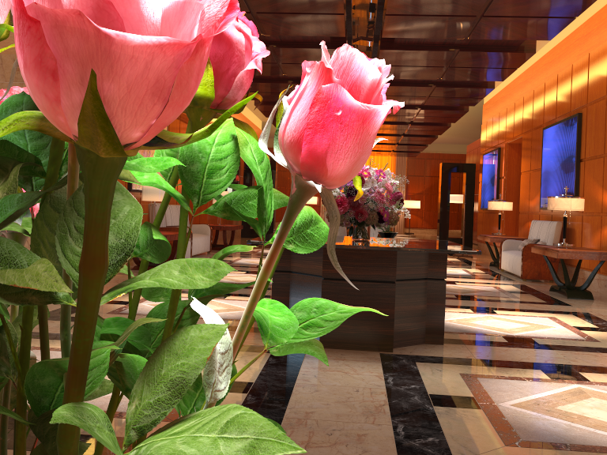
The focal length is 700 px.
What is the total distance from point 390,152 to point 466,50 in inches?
682

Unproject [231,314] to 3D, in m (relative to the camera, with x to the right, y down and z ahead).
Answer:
(-0.65, 0.78, 6.30)

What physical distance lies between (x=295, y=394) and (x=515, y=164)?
13.3 meters

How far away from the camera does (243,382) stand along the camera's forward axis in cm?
392

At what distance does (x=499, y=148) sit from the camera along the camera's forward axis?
645 inches

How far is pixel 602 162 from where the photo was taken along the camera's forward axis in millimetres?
9603

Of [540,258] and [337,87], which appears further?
[540,258]

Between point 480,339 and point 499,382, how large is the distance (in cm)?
145

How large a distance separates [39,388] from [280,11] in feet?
27.1

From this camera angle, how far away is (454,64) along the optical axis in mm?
10712

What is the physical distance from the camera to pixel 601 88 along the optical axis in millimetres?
9727

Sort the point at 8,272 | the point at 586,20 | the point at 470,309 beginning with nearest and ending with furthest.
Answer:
1. the point at 8,272
2. the point at 470,309
3. the point at 586,20

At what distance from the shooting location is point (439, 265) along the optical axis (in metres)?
5.30

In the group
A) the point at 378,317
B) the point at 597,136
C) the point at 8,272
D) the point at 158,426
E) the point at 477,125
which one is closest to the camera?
the point at 8,272

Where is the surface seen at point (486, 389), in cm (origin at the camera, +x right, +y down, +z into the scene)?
(104, 92, 402)

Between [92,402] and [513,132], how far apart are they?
13295 mm

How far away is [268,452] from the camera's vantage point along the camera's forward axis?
220mm

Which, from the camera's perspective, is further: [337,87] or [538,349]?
[538,349]

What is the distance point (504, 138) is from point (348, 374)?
507 inches

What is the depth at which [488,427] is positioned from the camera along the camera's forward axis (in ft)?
10.9

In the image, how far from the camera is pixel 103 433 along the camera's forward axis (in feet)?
0.73

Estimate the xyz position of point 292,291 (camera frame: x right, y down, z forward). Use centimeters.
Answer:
(-8, 49, 536)

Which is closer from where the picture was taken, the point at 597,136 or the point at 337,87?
the point at 337,87
